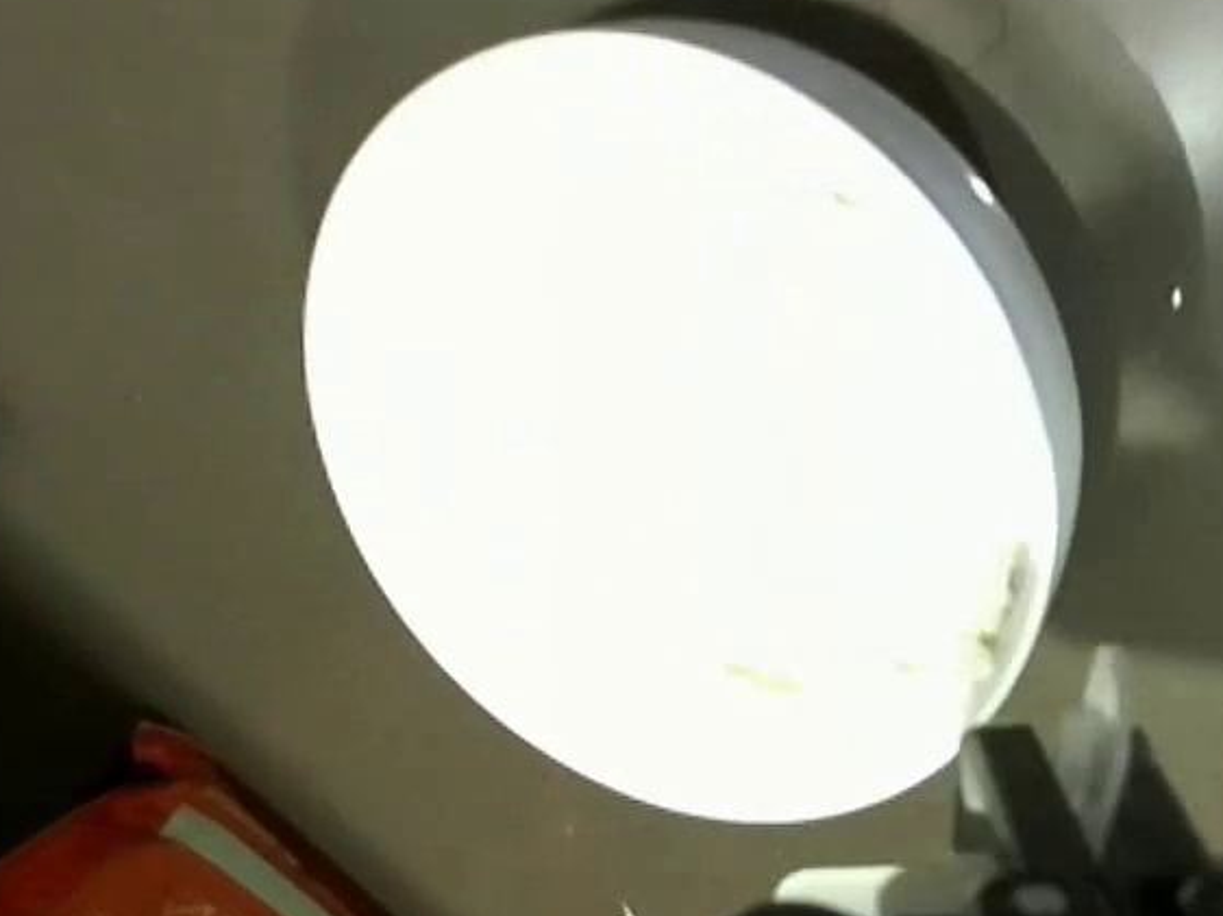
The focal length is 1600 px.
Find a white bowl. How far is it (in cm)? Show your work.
Position in the image: (695, 384)
Opposite edges: (646, 23), (745, 822)
Apparent span = sqrt((745 - 646)^2 + (822 - 23)^2) = 805 px
Real span ≈ 16.0 cm
Distance from the camera = focal length * real span / apparent span = 1600 * 16.0 / 805 = 31.8 cm
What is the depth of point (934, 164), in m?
0.27
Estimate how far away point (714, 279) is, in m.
0.29
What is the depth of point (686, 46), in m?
0.27
